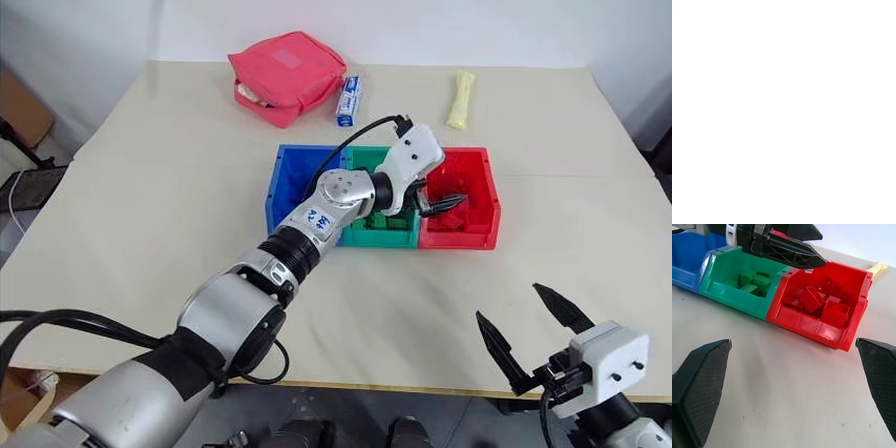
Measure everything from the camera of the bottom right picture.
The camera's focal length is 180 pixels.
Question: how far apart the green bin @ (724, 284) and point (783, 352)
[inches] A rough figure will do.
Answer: Around 5 inches

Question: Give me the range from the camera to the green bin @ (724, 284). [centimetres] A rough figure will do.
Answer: Around 28 centimetres

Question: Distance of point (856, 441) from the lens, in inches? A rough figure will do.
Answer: Around 6 inches

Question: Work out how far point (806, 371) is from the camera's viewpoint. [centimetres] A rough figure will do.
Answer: Around 22 centimetres

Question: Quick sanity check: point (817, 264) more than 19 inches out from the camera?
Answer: No

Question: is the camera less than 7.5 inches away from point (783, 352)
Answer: No

